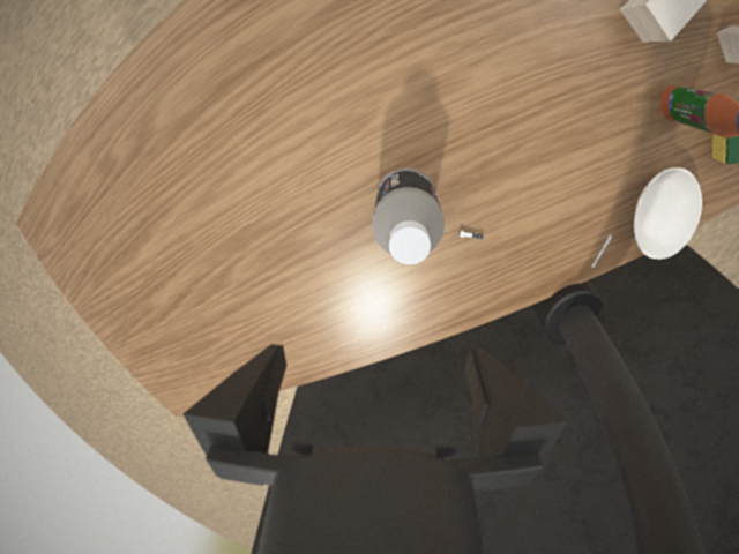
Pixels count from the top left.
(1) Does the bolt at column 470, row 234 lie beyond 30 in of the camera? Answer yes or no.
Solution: No.
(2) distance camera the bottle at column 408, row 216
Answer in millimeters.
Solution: Around 262 mm.
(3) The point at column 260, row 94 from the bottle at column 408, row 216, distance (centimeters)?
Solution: Approximately 20.4 cm.
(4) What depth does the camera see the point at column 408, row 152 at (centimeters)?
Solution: Roughly 33.6 cm.
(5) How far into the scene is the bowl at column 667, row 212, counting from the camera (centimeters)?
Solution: About 32.8 cm from the camera.
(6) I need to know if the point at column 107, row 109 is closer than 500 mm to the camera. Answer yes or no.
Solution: Yes.
